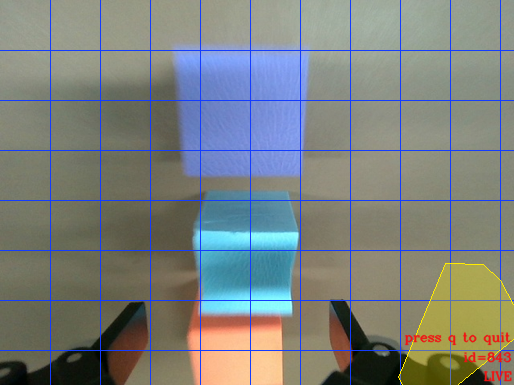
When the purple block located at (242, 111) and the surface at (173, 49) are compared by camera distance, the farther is the surface at (173, 49).
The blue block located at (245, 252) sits 0.168 m from the camera.
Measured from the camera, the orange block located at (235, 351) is 0.207 m away.
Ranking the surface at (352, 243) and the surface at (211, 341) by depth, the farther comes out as the surface at (352, 243).
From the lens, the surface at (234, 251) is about 0.168 m away.
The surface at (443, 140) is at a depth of 0.211 m.
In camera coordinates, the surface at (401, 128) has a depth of 0.208 m.
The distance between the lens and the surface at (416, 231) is 0.239 m.
